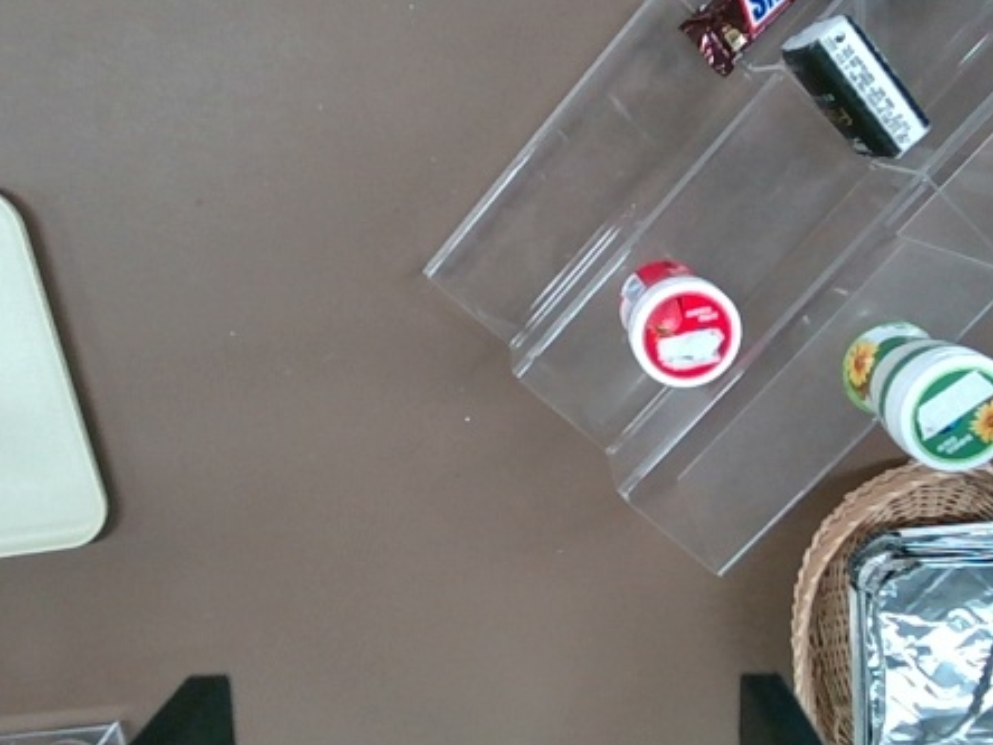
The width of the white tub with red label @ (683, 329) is 5 cm.
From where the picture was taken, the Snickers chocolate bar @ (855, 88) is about 41 cm away.
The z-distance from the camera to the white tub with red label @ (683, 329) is 39 cm.
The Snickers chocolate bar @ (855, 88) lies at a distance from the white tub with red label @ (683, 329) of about 14 cm.
